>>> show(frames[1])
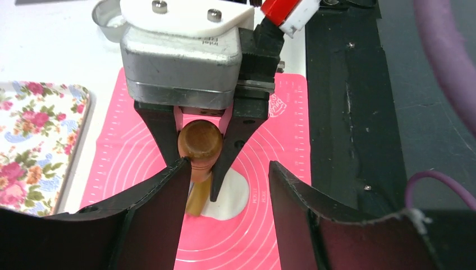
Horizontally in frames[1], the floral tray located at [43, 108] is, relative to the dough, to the left.
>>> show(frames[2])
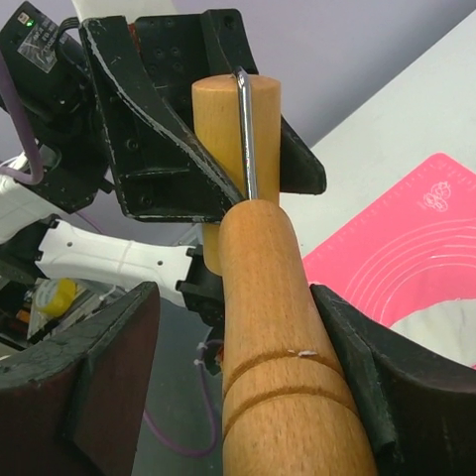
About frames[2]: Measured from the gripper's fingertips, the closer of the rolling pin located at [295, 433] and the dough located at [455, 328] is the rolling pin.
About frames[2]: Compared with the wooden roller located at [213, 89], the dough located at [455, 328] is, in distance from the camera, farther.
